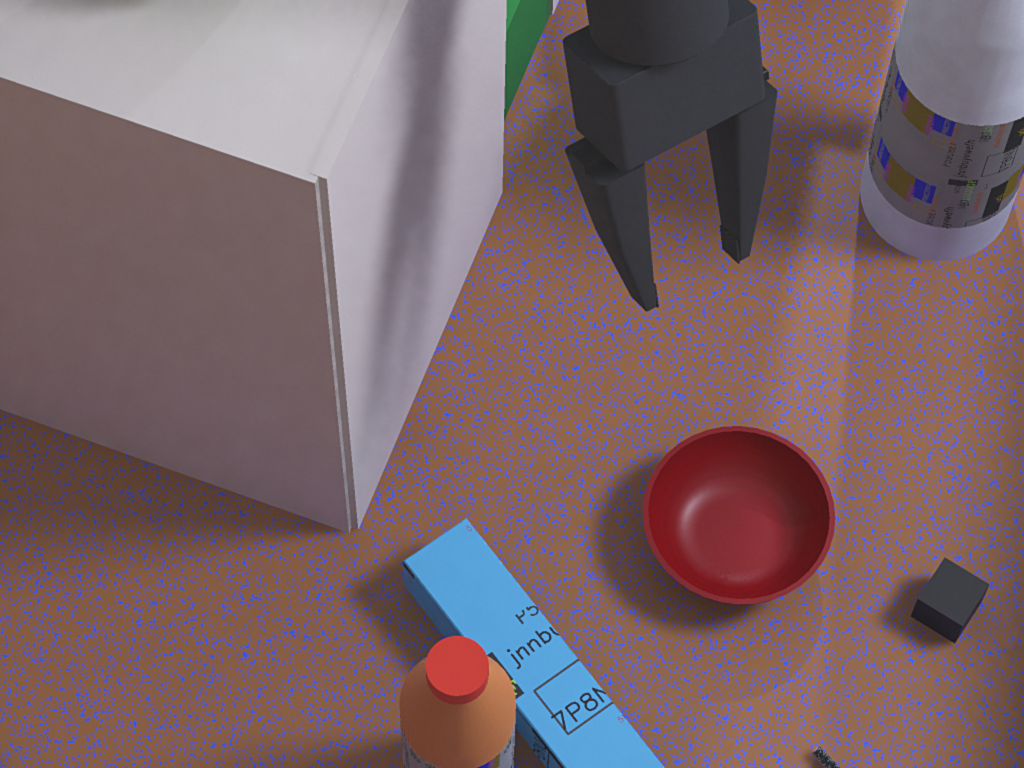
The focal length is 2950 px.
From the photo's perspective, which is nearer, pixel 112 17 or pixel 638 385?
pixel 112 17

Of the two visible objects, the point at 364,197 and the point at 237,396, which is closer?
the point at 364,197

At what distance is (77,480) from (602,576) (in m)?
0.295

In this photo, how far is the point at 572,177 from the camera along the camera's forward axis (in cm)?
171.5

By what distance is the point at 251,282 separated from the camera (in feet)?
4.504

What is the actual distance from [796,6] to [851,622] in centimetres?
39.2

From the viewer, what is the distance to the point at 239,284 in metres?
1.380

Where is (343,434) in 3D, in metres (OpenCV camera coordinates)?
(-0.086, 0.026, 1.506)

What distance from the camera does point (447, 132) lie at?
4.878 feet

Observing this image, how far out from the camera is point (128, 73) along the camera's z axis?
128.0 centimetres

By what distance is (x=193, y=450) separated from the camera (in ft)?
5.231

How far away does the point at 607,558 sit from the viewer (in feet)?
5.298

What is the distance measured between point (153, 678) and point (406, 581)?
0.477 ft

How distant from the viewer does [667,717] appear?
1.577 m

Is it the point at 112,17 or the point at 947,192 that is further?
the point at 947,192

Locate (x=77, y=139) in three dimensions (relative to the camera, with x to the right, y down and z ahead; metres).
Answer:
(-0.192, -0.108, 1.306)

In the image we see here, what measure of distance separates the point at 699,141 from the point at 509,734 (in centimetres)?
43.2
